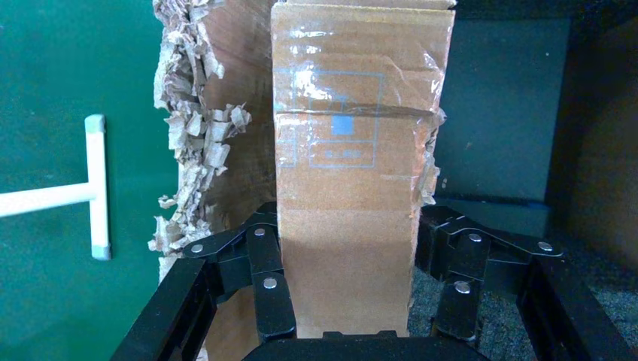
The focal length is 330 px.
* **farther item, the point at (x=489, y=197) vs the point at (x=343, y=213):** The point at (x=489, y=197).
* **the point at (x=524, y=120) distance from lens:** 40.4 centimetres.
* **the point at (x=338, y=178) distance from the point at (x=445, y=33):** 6.3 centimetres.
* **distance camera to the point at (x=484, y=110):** 40.9 centimetres.
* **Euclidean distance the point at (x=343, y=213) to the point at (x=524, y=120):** 38.0 centimetres.
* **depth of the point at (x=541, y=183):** 41.3 centimetres.
